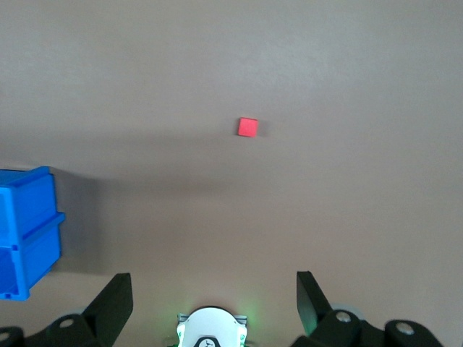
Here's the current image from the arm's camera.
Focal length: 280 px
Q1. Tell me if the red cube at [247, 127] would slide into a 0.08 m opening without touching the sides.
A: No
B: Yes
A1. B

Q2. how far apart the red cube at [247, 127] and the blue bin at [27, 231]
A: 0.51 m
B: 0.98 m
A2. A

